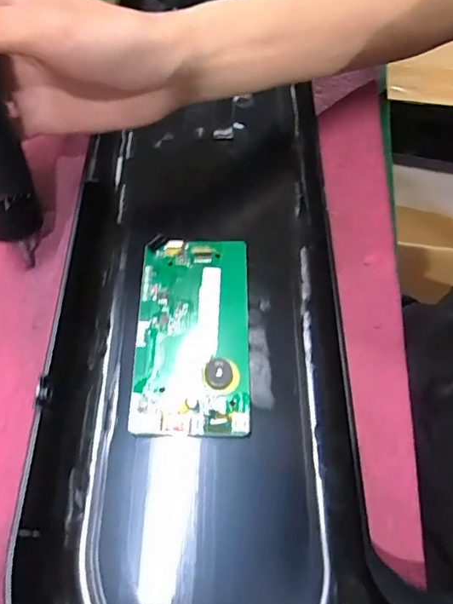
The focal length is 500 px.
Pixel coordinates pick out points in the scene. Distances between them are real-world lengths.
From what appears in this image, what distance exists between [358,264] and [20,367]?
201 millimetres

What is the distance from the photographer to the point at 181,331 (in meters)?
0.28

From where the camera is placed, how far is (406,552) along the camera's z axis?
0.25m

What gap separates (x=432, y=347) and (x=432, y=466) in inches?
3.77

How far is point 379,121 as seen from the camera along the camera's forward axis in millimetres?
348

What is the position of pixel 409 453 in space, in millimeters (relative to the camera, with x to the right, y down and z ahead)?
(88, 70, 265)

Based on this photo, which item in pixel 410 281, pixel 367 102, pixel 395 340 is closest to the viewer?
pixel 395 340

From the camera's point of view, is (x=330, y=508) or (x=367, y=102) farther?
(x=367, y=102)

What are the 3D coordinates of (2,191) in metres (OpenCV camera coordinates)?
(-0.119, -0.059, 0.258)

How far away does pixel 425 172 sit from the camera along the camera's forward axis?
96.2 cm

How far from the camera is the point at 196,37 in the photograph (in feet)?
0.79

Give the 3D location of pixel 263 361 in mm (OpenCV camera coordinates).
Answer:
(19, 29, 278)

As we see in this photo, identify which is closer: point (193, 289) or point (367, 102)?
point (193, 289)

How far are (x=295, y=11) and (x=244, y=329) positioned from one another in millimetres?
179

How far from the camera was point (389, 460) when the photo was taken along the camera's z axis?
0.26 meters

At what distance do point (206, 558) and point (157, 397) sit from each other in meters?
0.08

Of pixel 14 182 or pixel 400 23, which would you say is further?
pixel 400 23

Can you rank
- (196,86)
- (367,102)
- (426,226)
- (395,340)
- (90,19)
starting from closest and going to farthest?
1. (90,19)
2. (196,86)
3. (395,340)
4. (367,102)
5. (426,226)

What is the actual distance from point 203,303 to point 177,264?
29 mm

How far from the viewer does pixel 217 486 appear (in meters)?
0.30

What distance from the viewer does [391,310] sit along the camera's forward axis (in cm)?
29.3

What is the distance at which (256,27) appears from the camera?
0.25 m

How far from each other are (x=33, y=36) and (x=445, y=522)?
1.338 feet
